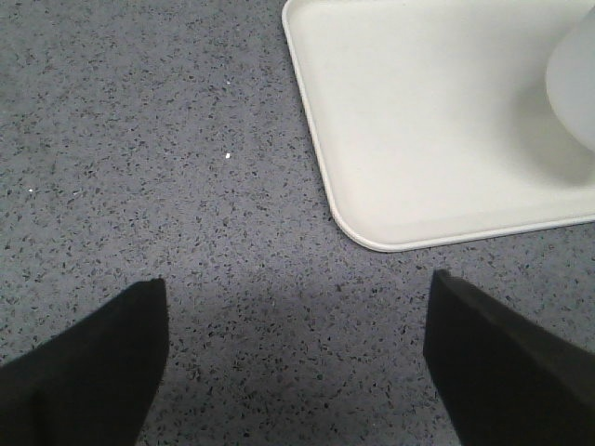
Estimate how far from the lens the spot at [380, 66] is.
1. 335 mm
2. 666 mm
1.
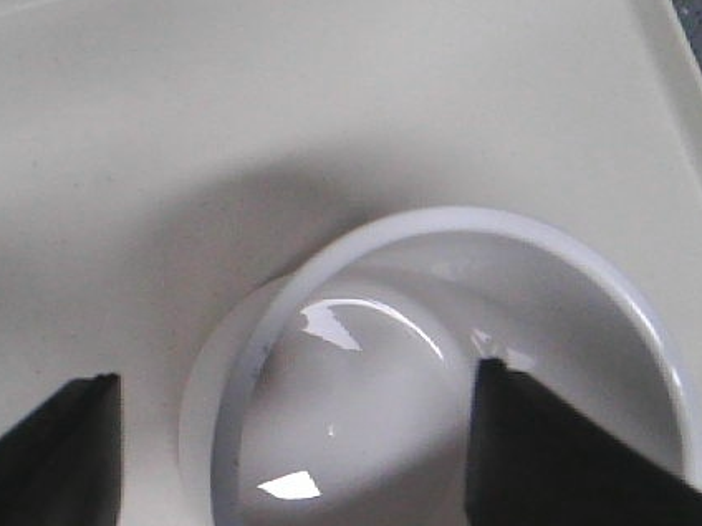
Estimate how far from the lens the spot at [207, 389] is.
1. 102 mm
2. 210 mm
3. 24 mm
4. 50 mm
2.
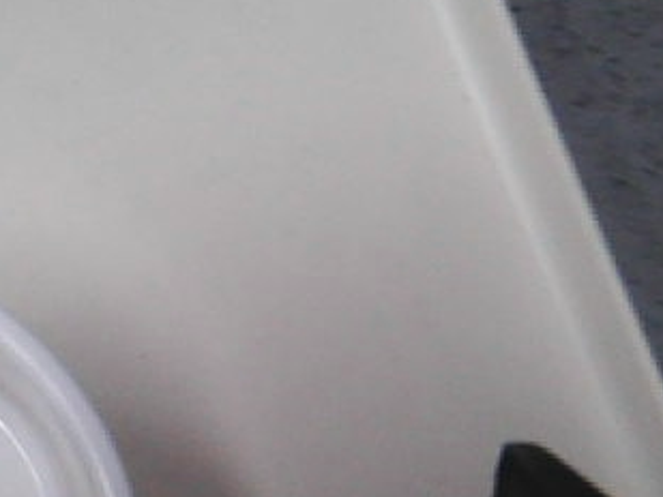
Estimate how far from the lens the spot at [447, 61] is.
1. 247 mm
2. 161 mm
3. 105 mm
1.
